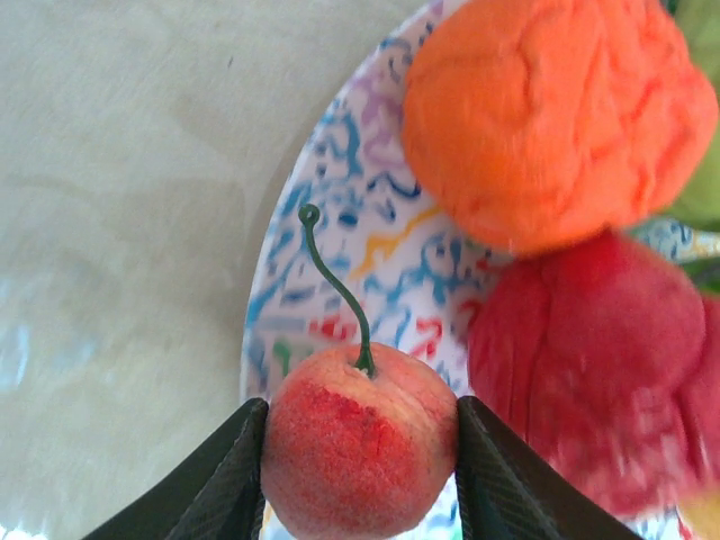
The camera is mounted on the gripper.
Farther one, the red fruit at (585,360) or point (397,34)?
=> Point (397,34).
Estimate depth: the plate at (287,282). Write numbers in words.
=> Eleven centimetres.
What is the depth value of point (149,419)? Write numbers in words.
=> Eleven centimetres.
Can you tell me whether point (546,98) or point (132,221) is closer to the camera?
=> Point (546,98).
